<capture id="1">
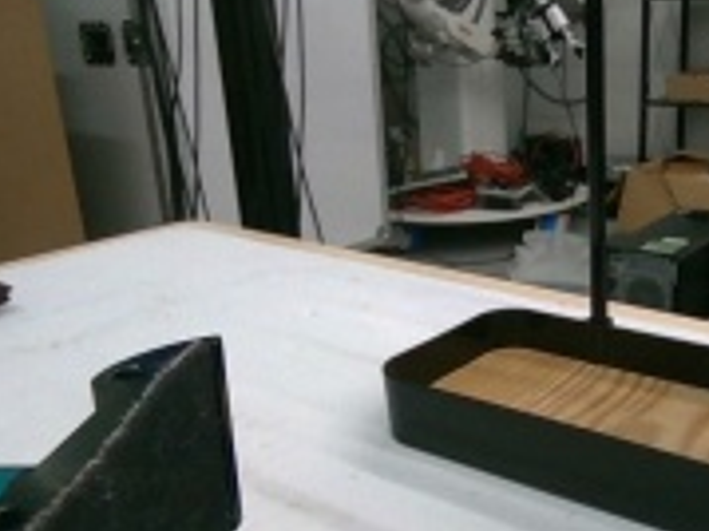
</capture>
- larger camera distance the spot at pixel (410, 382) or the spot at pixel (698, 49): the spot at pixel (698, 49)
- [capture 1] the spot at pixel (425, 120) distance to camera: 325.8 cm
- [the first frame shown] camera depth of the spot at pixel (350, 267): 62.1 cm
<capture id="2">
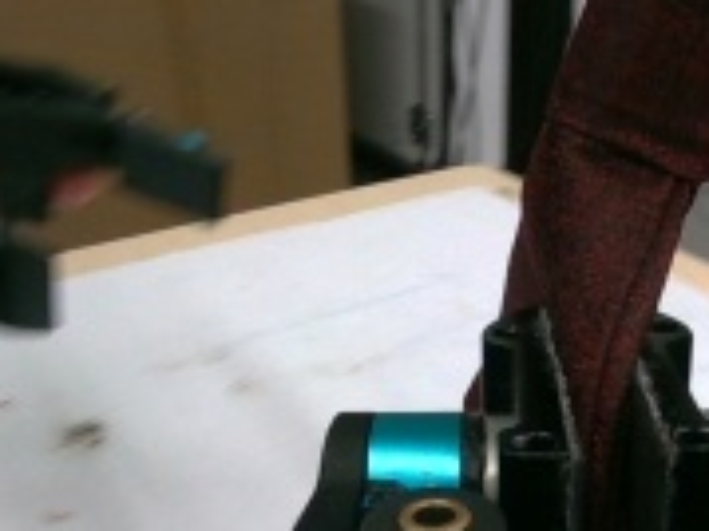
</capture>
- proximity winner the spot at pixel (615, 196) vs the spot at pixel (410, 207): the spot at pixel (615, 196)
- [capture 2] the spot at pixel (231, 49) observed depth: 193.3 cm
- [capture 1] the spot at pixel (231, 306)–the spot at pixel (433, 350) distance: 19.9 cm
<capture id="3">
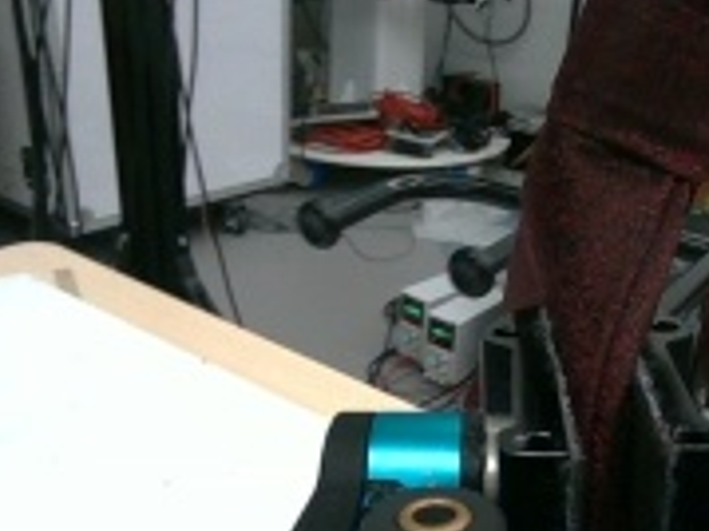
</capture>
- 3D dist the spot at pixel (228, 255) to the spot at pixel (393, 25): 111.4 cm
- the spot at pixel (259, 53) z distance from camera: 249.5 cm
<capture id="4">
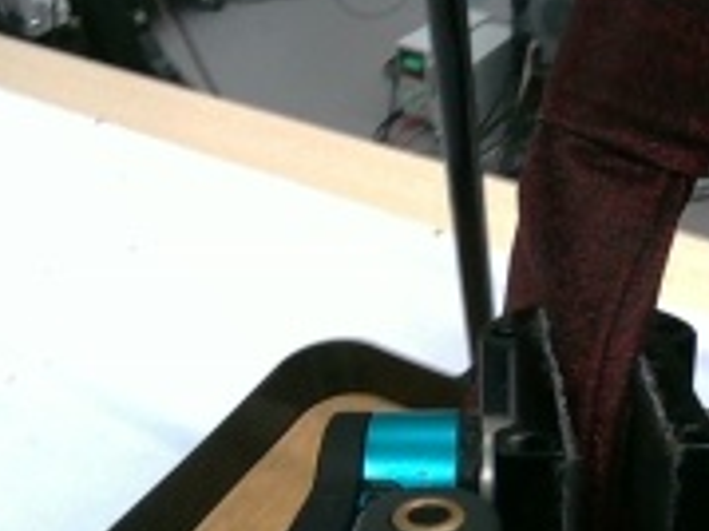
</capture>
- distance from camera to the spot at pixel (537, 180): 10.6 cm
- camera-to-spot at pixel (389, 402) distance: 24.8 cm
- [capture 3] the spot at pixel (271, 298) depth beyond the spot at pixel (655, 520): 209.7 cm
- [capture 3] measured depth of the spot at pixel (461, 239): 258.3 cm
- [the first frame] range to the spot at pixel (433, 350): 38.6 cm
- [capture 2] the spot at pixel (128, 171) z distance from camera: 29.6 cm
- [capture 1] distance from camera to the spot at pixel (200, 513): 9.0 cm
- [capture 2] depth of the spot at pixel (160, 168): 29.2 cm
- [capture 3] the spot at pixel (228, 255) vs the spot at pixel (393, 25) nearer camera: the spot at pixel (228, 255)
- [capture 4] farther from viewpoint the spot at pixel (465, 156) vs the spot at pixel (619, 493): the spot at pixel (465, 156)
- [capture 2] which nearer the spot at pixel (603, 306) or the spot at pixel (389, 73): the spot at pixel (603, 306)
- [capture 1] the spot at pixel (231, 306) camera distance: 55.2 cm
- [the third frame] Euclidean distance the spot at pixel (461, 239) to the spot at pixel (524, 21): 113.8 cm
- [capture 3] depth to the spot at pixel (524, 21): 327.9 cm
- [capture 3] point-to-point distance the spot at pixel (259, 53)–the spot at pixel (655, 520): 250.6 cm
